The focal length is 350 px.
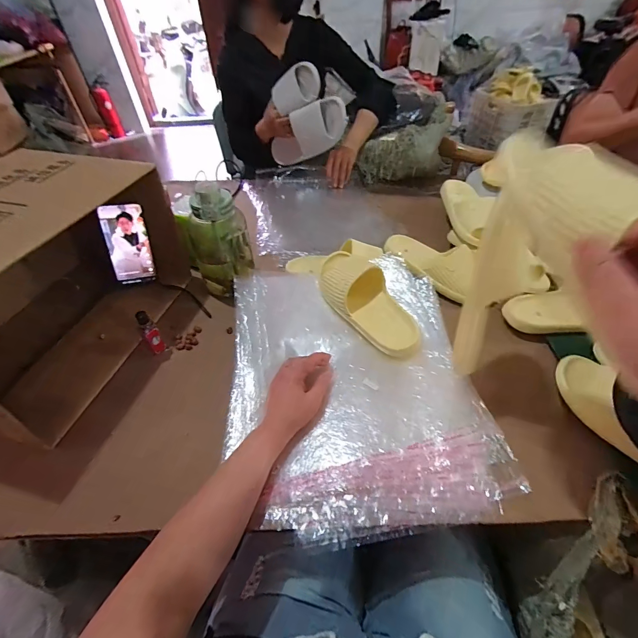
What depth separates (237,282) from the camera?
624 millimetres

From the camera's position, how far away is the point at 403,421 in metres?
0.47

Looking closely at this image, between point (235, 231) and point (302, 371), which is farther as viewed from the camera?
point (235, 231)

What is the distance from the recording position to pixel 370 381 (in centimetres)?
52.9

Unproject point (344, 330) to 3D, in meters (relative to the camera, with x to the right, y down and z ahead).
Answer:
(0.045, 0.021, 0.607)

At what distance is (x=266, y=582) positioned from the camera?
47.7 centimetres

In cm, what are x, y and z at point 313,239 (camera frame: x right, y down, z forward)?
(-1.5, -19.4, 85.1)

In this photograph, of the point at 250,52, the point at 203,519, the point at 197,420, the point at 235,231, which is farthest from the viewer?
the point at 250,52

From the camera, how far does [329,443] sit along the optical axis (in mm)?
461

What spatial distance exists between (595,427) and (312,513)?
400mm

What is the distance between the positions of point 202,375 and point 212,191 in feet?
1.28

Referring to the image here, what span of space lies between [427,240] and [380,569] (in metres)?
0.84

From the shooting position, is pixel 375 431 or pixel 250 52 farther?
pixel 250 52

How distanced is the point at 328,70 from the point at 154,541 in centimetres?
120.1

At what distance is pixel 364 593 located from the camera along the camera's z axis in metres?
0.51

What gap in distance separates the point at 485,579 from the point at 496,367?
0.31 meters

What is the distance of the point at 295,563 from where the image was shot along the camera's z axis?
1.597 feet

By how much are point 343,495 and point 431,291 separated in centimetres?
39.8

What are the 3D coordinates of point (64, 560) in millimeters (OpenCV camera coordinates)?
(-539, 510, 733)

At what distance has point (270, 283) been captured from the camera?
63.3 cm

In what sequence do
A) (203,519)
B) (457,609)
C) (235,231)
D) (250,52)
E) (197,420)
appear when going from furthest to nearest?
(250,52)
(197,420)
(235,231)
(457,609)
(203,519)

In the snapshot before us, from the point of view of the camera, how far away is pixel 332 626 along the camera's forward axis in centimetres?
42.5

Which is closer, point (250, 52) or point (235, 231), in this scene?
point (235, 231)
